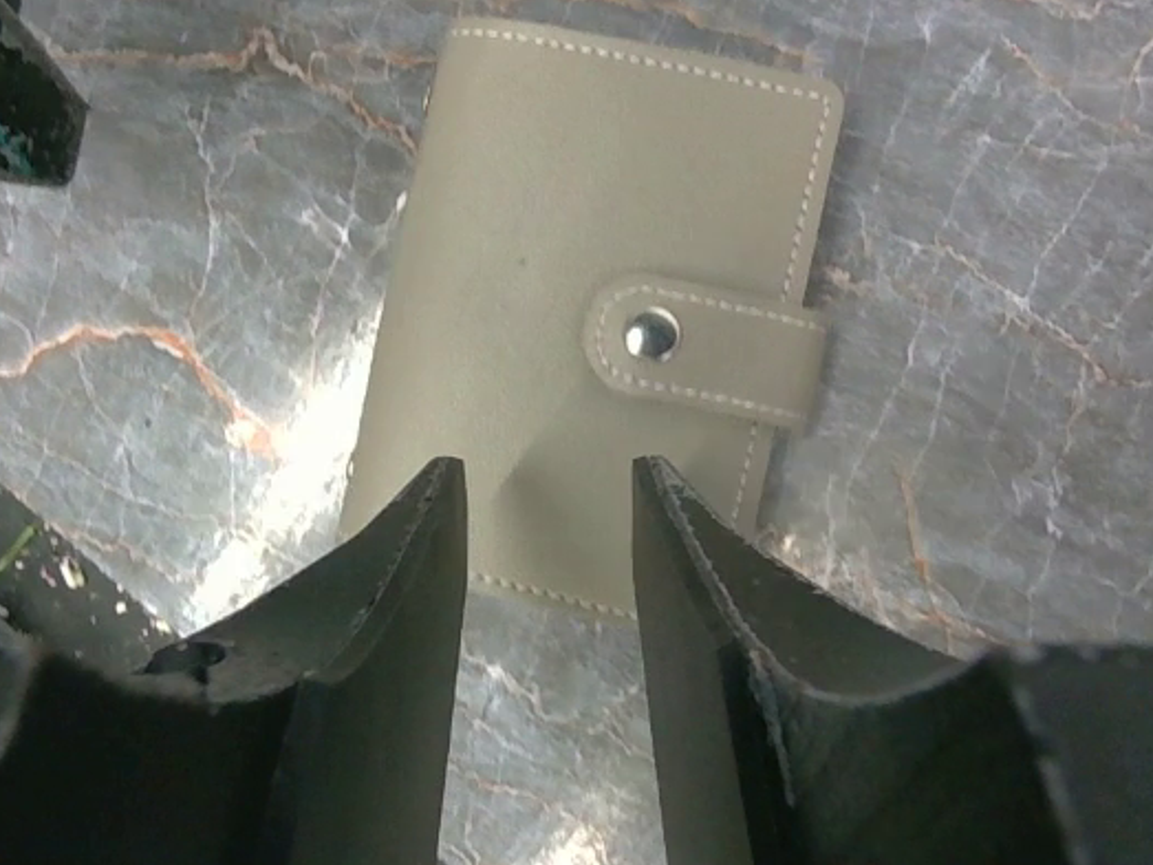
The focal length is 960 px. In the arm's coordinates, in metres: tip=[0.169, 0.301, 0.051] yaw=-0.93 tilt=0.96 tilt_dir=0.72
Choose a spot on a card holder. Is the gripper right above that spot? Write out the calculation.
Card holder: pixel (605, 336)
Going straight down, the gripper lands at: (570, 471)
Gap right in the picture ≈ 0.008 m
Gap up in the picture ≈ 0.024 m
Picture right, in the arm's axes = (cos(yaw), sin(yaw)) = (cos(-0.93), sin(-0.93)) = (0.598, -0.802)
Picture up, in the arm's axes = (-sin(yaw), cos(yaw)) = (0.802, 0.598)
Move = gap right · picture right + gap up · picture up = 0.008 · (0.598, -0.802) + 0.024 · (0.802, 0.598) = (0.024, 0.008) m
Target = tip + move = (0.169, 0.301) + (0.024, 0.008) = (0.193, 0.309) m
Distance to move = √(0.024² + 0.008²) = 0.025 m
Lined up (within 0.02 m)? 0.025 ≥ 0.02, so no
